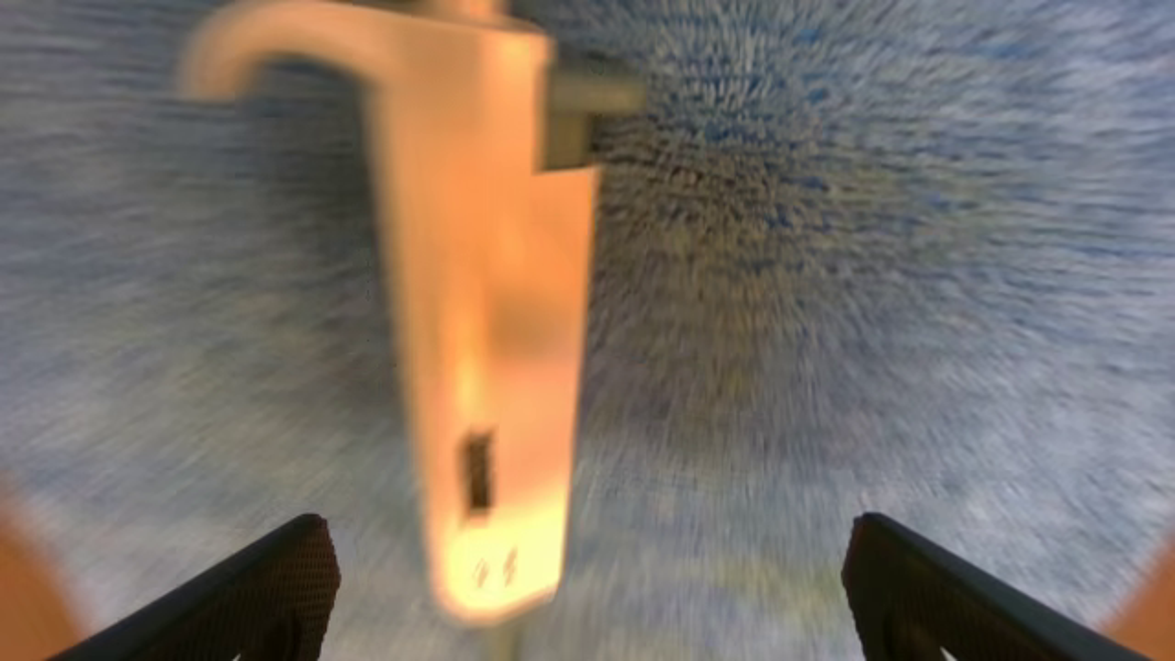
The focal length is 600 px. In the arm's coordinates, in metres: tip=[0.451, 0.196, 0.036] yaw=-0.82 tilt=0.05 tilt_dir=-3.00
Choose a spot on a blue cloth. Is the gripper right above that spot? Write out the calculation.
Blue cloth: pixel (882, 276)
Where the gripper would land: (596, 396)
Error right in the picture ≈ 0.056 m
Error up in the picture ≈ 0.032 m
Picture right, in the arm's axes = (cos(yaw), sin(yaw)) = (cos(-0.82), sin(-0.82)) = (0.682, -0.731)
Picture up, in the arm's axes = (-sin(yaw), cos(yaw)) = (0.731, 0.682)
Move = error right × picture right + error up × picture up = 0.056 × (0.682, -0.731) + 0.032 × (0.731, 0.682) = (0.062, -0.019) m
Goal = tip + move = (0.451, 0.196) + (0.062, -0.019) = (0.513, 0.177) m
Distance to move = √(0.062² + (-0.019)²) = 0.065 m
Lined up (within 0.02 m)? 0.065 ≥ 0.02, so no
